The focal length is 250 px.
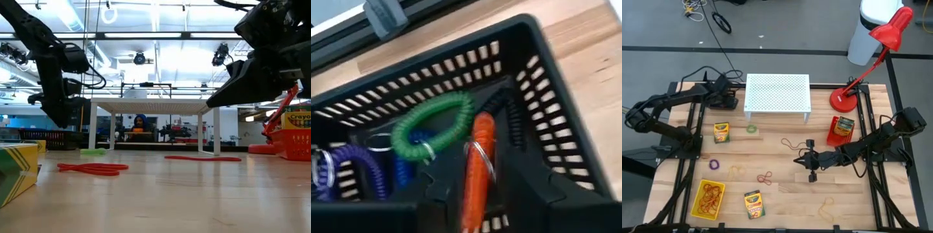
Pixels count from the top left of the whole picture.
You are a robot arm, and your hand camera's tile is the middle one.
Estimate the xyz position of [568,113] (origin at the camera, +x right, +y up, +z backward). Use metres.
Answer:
(0.049, 0.001, -0.123)

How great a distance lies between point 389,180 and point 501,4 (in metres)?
0.155

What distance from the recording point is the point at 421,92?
168 mm

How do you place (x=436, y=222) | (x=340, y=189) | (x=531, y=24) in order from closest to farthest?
(x=436, y=222)
(x=531, y=24)
(x=340, y=189)

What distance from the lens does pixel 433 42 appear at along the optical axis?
195mm

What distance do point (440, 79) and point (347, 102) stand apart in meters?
0.060

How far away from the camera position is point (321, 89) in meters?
0.202

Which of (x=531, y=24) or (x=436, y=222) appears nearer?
(x=436, y=222)

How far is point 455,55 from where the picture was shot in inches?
5.56

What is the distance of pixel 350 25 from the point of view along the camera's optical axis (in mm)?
186

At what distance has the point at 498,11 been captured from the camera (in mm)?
192

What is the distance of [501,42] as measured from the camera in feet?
0.464

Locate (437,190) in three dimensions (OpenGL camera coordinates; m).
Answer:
(-0.007, -0.019, -0.065)

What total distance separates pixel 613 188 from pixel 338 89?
0.596 feet

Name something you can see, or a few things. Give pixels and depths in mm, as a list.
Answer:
- black bin (548, 101): 138 mm

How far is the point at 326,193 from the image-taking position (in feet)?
0.472

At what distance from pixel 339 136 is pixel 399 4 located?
10.4cm

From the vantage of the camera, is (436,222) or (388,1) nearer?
(436,222)
